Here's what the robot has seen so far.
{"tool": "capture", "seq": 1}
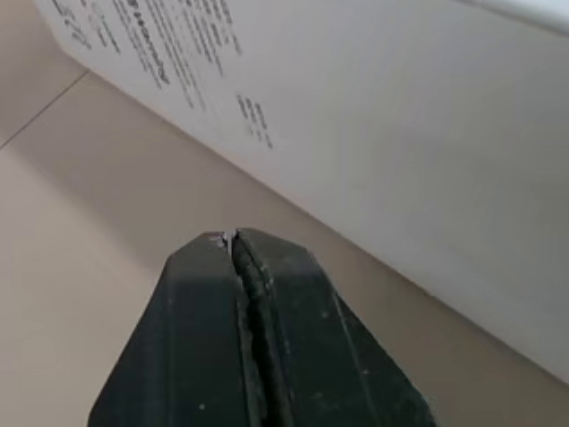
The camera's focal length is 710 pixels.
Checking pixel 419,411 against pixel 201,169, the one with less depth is pixel 419,411.
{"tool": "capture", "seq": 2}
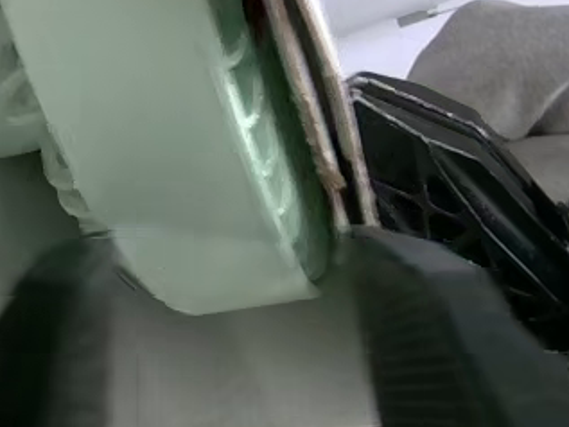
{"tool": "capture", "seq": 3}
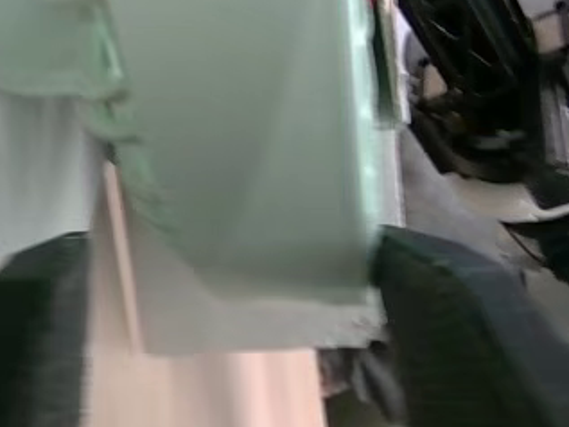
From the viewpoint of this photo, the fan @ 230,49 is 0.08m away.
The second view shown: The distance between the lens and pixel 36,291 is 0.08m.
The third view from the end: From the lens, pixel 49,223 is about 0.20m away.
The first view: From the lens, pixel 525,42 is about 0.09m away.
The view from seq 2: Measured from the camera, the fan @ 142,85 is 0.09m away.
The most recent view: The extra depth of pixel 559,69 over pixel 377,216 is 0.13m.
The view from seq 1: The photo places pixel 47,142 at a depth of 0.22m.
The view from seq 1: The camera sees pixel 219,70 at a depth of 0.15m.
